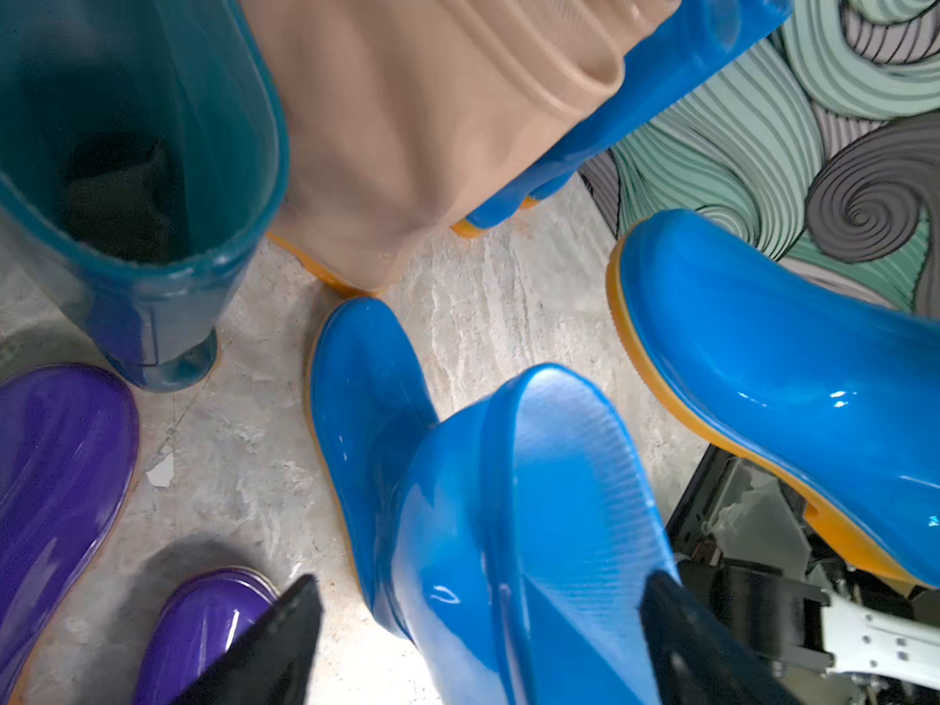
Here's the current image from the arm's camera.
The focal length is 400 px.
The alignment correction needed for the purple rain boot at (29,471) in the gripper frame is 24 centimeters left and 6 centimeters down.
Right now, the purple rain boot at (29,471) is 27 centimeters from the gripper tips.
